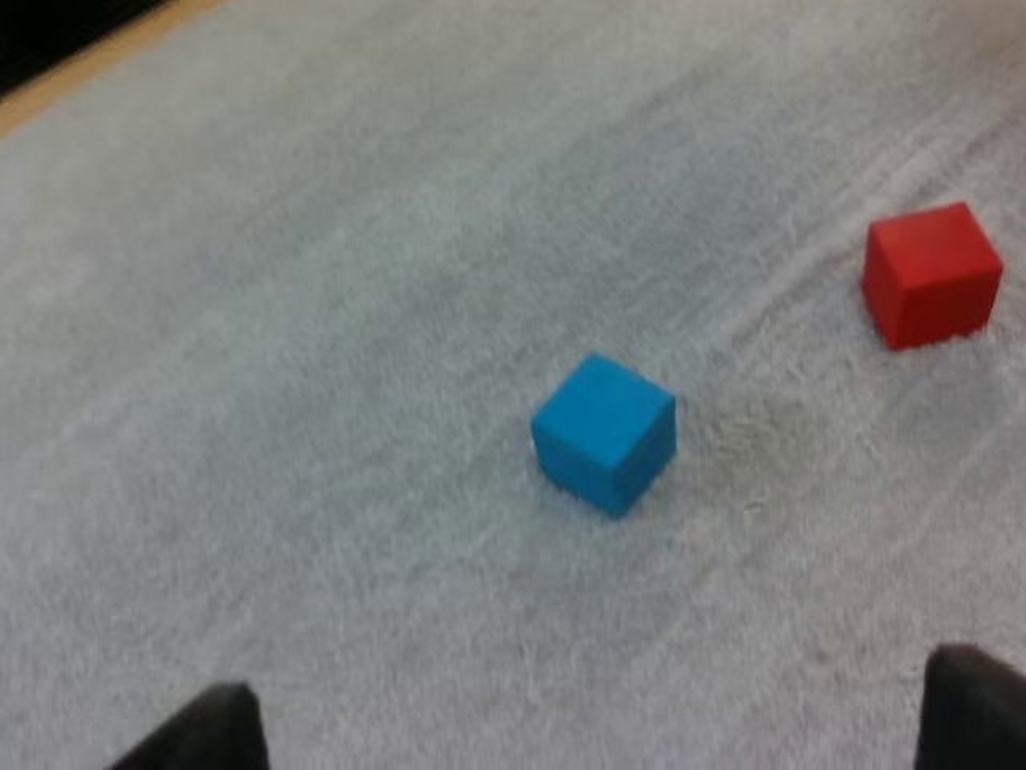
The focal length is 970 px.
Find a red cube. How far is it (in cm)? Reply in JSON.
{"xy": [930, 273], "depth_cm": 38.1}
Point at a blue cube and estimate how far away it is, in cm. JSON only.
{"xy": [605, 430], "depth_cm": 36.4}
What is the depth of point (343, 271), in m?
0.488
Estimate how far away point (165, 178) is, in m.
0.550
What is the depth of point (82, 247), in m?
0.525
